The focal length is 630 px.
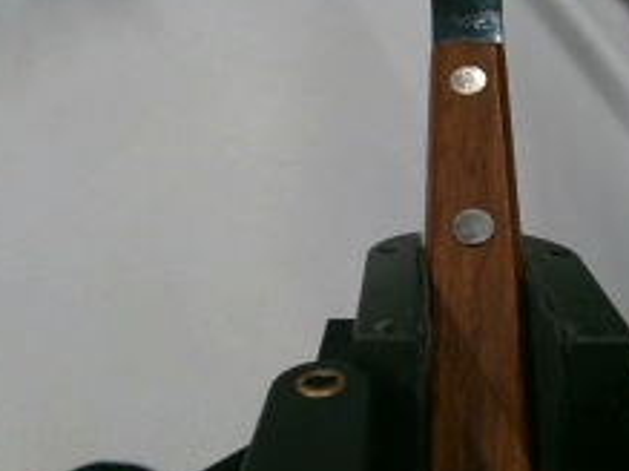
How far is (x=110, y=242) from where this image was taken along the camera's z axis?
0.210 meters

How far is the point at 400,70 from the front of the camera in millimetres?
218

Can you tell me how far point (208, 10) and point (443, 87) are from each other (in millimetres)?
172

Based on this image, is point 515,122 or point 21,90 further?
point 21,90

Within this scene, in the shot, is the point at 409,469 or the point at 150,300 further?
the point at 150,300

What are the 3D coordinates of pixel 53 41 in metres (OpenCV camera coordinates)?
(-0.100, -0.075, 0.258)

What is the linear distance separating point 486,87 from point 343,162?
0.352 ft

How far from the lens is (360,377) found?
0.229 ft

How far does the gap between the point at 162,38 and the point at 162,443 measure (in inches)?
5.92

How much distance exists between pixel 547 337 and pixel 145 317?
0.145 m

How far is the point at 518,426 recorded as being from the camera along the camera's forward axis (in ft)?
0.239

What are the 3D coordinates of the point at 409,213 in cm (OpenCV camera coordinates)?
(3.0, -0.7, 19.1)

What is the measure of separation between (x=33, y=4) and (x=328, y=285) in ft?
0.592

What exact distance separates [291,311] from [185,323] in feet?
0.105

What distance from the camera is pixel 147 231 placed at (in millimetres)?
209

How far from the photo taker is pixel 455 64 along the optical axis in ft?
0.341

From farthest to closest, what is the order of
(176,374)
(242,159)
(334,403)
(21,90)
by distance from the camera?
1. (21,90)
2. (242,159)
3. (176,374)
4. (334,403)

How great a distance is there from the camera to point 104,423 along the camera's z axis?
0.182 metres

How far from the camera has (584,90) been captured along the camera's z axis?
19.8cm

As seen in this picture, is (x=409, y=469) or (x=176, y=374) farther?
(x=176, y=374)

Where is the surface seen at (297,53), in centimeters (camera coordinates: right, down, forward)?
(-0.6, -6.6, 23.1)

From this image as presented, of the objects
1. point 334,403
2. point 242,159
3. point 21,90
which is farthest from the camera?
point 21,90

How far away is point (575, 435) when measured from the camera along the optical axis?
6.7cm
